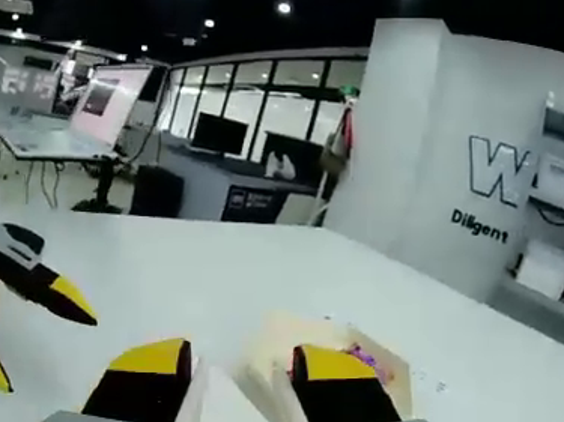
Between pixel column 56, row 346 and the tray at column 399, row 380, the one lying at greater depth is the tray at column 399, row 380.
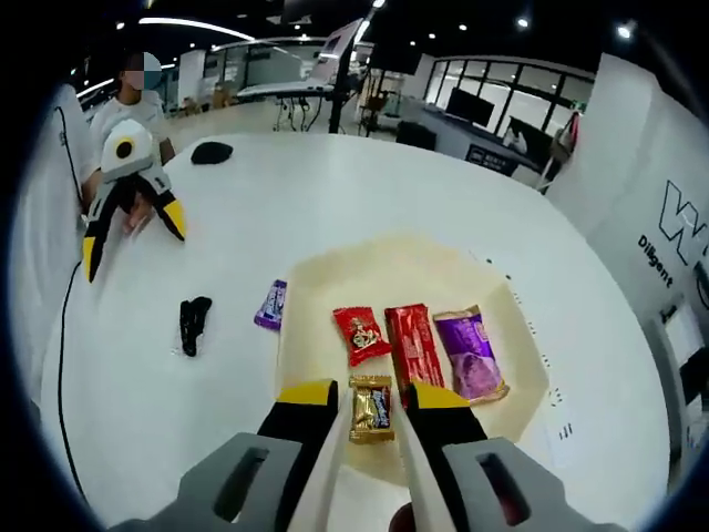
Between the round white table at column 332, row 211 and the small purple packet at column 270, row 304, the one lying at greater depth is the round white table.
